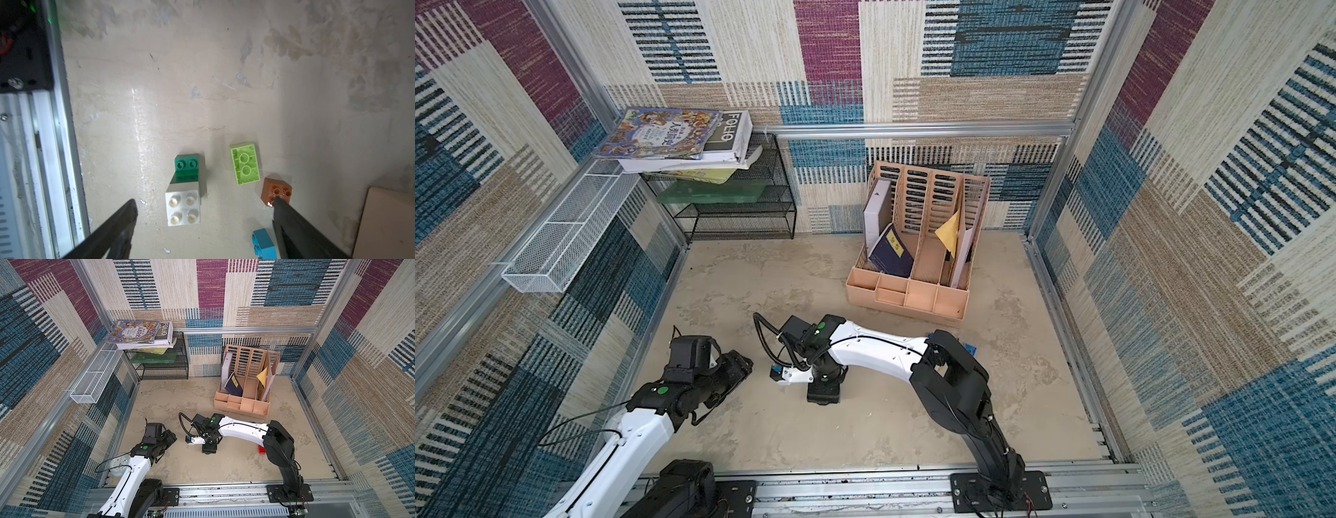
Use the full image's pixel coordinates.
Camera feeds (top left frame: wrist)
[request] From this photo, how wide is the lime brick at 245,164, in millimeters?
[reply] 33 mm
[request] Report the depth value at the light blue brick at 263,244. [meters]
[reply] 0.199 m
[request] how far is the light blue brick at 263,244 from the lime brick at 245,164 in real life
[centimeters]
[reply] 10.5 cm
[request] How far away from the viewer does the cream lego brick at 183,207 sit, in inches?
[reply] 5.5 in
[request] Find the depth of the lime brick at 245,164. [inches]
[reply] 7.8 in
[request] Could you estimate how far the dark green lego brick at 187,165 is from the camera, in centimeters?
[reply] 19.5 cm
